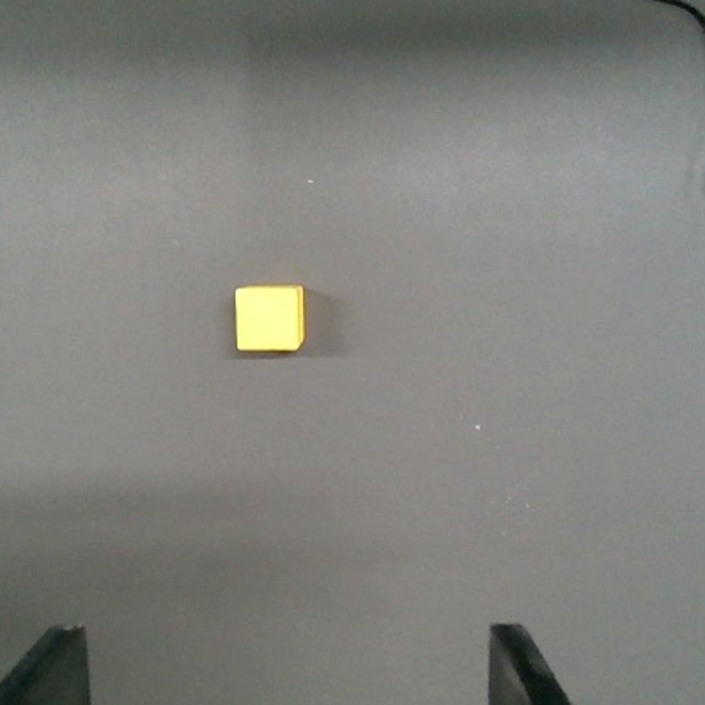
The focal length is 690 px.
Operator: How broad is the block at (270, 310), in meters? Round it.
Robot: 0.05
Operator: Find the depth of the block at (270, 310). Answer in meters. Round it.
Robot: 0.55
